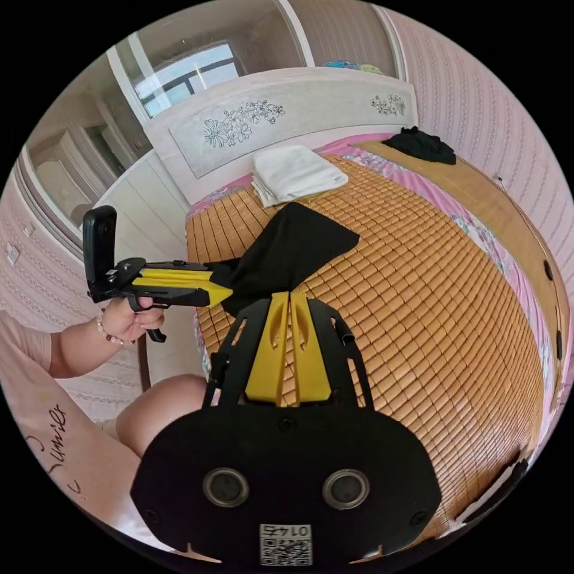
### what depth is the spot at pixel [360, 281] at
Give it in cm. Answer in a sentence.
In this image, the depth of the spot at pixel [360, 281] is roughly 36.2 cm.

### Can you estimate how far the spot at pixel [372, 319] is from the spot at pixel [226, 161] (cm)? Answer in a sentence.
As the crow flies, the spot at pixel [226, 161] to the spot at pixel [372, 319] is 95.9 cm.

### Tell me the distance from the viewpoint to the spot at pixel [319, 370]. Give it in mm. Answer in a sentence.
The camera is separated from the spot at pixel [319, 370] by 67 mm.

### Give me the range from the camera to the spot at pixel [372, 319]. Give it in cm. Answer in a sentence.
The distance between the lens and the spot at pixel [372, 319] is 31.9 cm.

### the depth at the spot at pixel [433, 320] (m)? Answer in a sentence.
The camera sees the spot at pixel [433, 320] at a depth of 0.284 m.

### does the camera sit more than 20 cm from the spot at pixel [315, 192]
Yes

